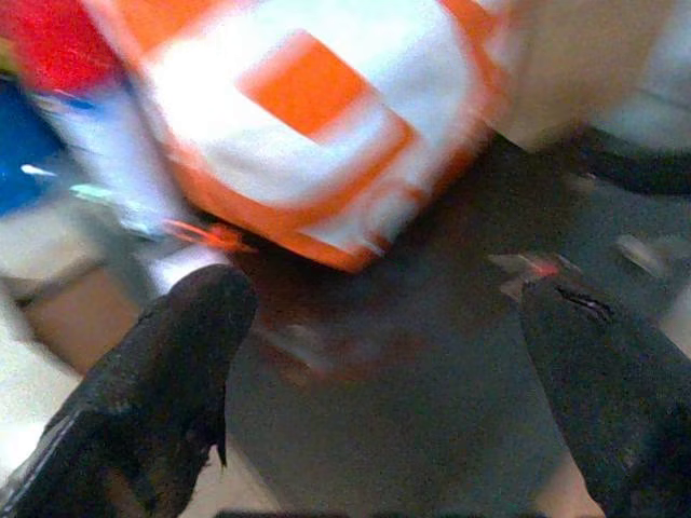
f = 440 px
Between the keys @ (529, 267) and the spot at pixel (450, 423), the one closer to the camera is the spot at pixel (450, 423).
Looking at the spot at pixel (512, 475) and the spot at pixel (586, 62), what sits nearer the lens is the spot at pixel (512, 475).
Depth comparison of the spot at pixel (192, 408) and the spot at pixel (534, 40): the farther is the spot at pixel (534, 40).
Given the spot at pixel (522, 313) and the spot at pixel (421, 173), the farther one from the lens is the spot at pixel (421, 173).
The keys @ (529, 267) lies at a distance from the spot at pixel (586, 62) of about 19.9 centimeters.
